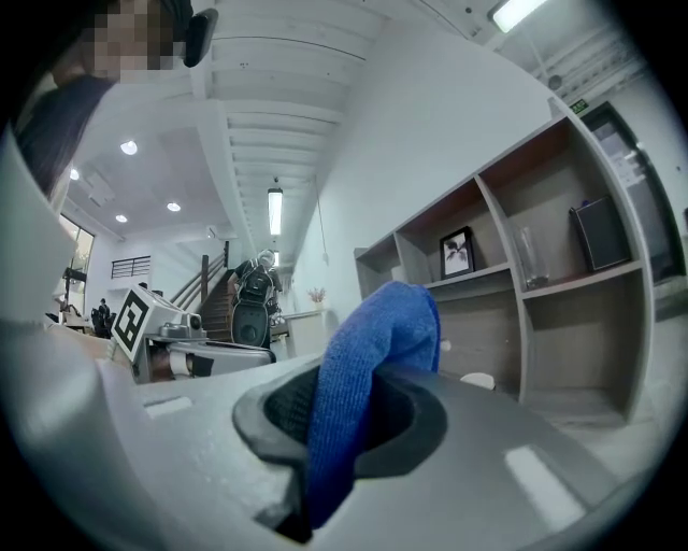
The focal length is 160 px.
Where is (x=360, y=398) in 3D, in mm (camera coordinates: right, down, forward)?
(7, 62, 69)

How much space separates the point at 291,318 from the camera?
132.8 centimetres

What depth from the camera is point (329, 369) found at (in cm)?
7.2

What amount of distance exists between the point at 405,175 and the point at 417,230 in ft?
1.03

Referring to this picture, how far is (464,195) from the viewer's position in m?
0.35

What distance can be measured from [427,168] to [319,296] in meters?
1.56

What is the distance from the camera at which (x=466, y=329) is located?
1.483 ft

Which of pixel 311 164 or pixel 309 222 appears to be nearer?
pixel 311 164

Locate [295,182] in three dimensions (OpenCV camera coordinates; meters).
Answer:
(-0.759, -1.381, 2.186)

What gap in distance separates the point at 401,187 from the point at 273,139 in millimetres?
1727

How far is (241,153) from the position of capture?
148.1 centimetres

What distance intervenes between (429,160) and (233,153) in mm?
2155

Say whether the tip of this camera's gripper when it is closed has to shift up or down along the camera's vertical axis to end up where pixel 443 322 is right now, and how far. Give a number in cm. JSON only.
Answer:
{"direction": "down", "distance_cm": 12.4}

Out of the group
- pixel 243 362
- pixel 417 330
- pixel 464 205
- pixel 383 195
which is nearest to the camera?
pixel 417 330

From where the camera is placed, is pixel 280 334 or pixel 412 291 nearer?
pixel 412 291

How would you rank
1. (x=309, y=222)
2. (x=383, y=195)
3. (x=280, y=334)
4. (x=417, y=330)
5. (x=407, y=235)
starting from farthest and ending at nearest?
(x=309, y=222) > (x=280, y=334) > (x=383, y=195) > (x=407, y=235) > (x=417, y=330)

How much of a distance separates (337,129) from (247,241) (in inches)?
110.93

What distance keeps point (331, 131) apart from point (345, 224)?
3.814 feet

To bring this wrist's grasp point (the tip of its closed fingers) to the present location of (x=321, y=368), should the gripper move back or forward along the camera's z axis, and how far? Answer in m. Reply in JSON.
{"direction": "back", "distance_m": 0.031}

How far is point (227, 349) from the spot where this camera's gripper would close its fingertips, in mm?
121

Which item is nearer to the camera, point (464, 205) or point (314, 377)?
point (314, 377)

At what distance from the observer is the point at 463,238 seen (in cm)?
42.9

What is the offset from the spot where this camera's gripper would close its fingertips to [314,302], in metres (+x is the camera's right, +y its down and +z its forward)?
(-0.347, 0.270, 1.693)

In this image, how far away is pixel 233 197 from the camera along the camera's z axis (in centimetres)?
186.5

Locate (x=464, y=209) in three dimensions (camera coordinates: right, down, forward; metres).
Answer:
(0.375, -0.205, 0.423)

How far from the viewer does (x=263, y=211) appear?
104.09 inches

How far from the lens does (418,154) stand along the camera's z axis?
0.57 metres
